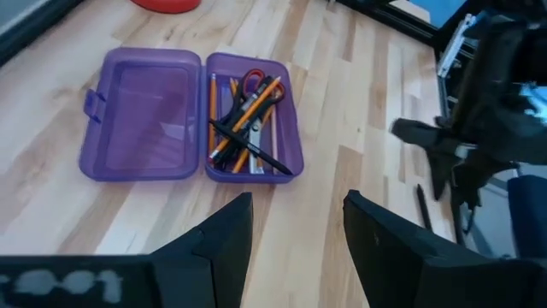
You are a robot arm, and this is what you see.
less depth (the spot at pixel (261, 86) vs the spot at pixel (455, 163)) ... spot at pixel (455, 163)
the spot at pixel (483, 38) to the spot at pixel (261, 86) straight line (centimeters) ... 28.8
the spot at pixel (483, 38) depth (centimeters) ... 29.9
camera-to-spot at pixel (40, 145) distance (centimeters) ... 33.3
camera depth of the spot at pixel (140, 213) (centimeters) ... 33.3
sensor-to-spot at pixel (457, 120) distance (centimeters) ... 32.5
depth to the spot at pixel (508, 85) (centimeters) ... 28.8
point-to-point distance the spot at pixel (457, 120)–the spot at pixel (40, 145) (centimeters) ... 50.3
